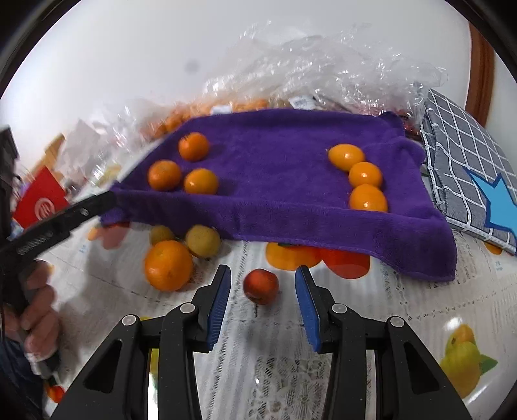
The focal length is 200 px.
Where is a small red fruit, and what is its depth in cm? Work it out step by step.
Location: (261, 283)
Endpoints: (244, 279), (276, 294)
Size in the image = √((276 - 244)² + (294 - 279)²) = 35 px
Real size ≈ 2.2 cm
Depth = focal length · real size / size in the image = 200 · 2.2 / 35 = 12.6 cm
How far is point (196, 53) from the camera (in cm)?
32.7
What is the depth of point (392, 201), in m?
0.15
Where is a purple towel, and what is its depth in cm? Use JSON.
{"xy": [280, 191], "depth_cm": 19.3}
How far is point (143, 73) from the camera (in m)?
0.36
